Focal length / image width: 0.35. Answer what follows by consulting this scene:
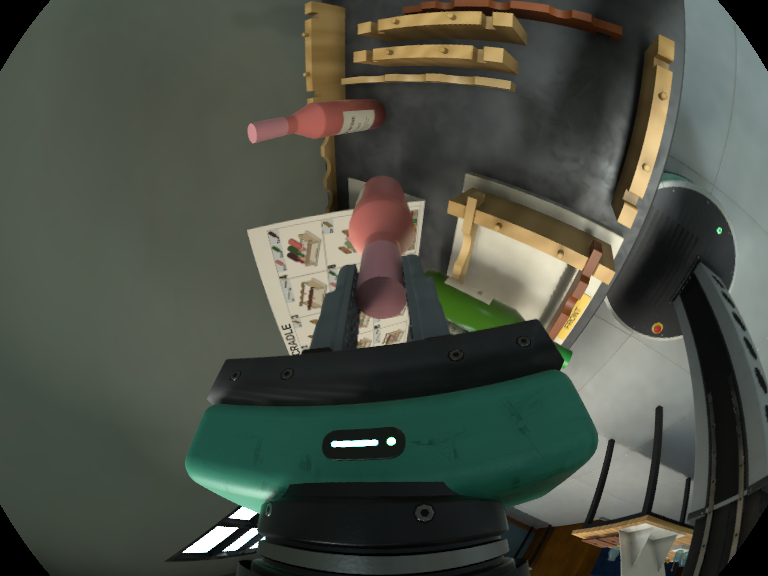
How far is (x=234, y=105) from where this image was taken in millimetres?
352

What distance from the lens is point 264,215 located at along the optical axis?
53.1 centimetres

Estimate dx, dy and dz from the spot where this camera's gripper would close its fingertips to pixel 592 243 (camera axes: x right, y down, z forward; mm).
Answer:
(241, -42, 72)

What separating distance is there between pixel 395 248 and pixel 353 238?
5.6 centimetres

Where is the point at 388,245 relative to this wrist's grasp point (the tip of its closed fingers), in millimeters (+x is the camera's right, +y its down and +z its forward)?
(5, -18, 4)

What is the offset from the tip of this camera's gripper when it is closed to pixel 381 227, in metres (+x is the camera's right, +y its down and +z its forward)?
(0.000, -0.035, 0.026)

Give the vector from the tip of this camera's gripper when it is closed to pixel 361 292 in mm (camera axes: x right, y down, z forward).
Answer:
(-10, 11, -26)

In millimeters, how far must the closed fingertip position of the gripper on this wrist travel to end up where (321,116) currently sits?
283

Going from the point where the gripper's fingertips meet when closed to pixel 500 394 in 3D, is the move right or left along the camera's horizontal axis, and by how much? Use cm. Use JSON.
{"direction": "right", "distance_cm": 2.9}

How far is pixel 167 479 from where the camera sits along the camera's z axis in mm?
499

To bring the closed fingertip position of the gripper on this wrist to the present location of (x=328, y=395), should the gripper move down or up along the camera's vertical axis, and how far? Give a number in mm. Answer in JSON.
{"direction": "down", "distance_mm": 38}

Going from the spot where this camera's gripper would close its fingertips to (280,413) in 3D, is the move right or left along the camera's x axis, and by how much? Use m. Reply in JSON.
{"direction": "left", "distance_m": 0.026}

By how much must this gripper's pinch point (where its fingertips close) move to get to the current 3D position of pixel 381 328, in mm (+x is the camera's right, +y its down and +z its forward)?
(-4, 106, 467)

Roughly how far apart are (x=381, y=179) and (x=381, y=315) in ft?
0.686

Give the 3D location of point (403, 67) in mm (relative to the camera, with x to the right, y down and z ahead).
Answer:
(32, -357, 326)

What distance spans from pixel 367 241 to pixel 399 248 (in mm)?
23

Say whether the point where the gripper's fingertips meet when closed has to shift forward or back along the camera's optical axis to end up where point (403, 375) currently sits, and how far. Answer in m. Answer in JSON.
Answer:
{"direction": "back", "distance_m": 0.096}

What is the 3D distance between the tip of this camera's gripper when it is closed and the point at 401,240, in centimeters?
4.4

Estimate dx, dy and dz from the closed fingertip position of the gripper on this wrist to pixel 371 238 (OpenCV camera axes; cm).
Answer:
(-0.7, -2.5, 1.7)

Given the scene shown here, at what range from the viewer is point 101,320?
0.951 ft
